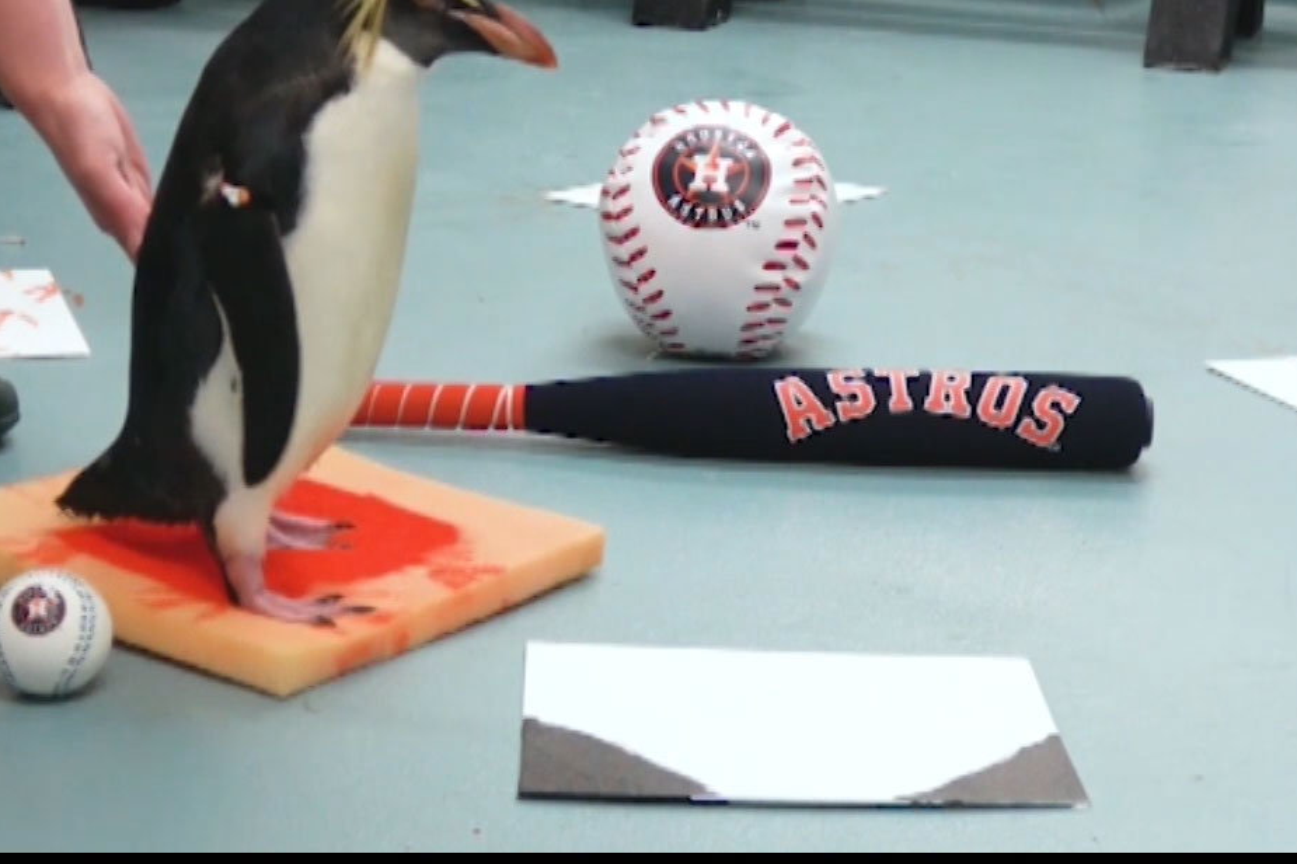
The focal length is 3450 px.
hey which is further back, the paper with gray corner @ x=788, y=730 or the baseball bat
baseball bat

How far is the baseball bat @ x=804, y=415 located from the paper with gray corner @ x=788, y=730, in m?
0.48

